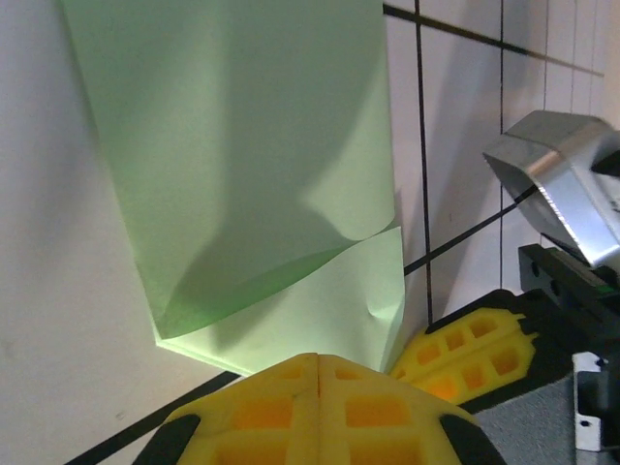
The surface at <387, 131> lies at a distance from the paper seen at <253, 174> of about 66 mm.
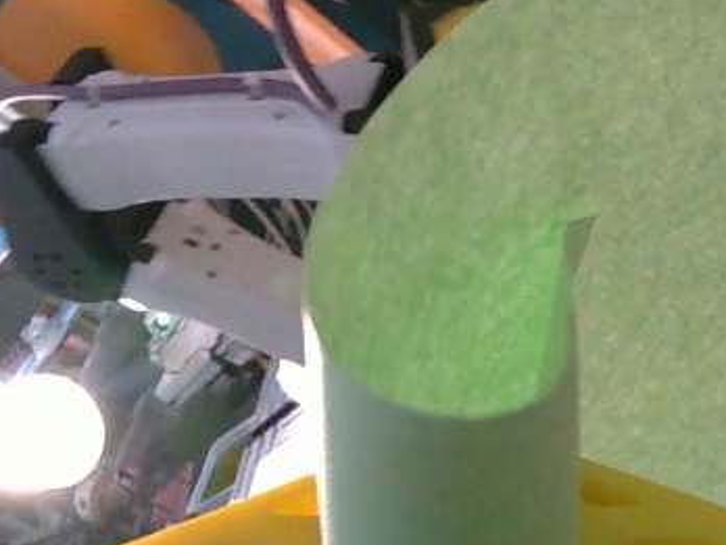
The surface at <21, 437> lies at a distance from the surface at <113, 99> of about 653 mm.
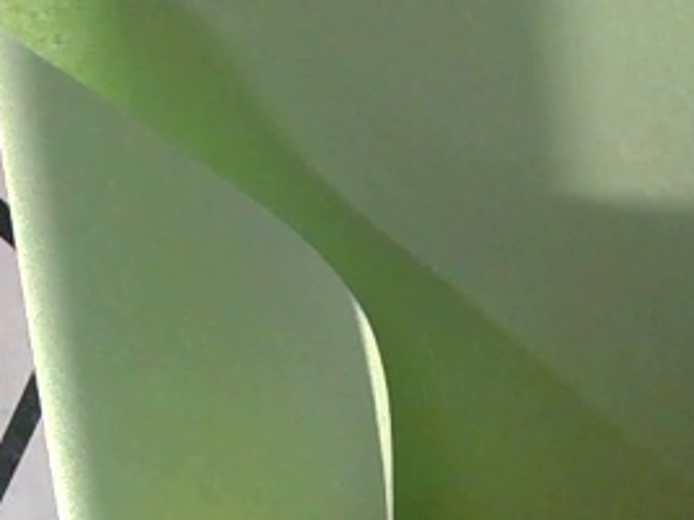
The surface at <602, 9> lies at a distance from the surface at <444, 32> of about 15 mm.
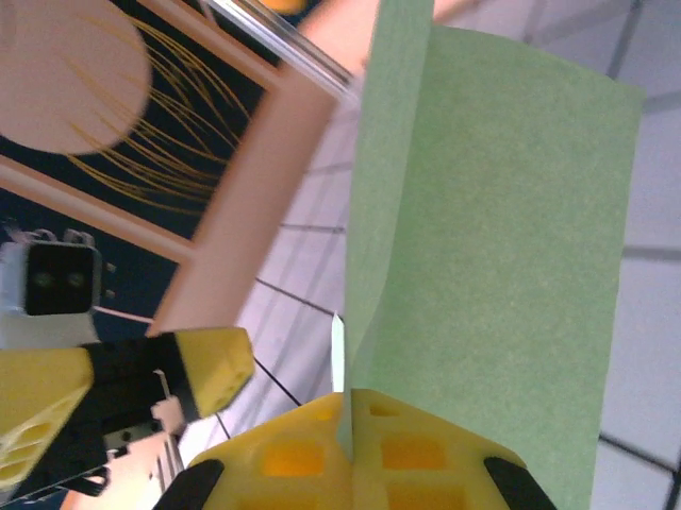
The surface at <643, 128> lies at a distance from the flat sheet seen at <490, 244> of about 188 mm.
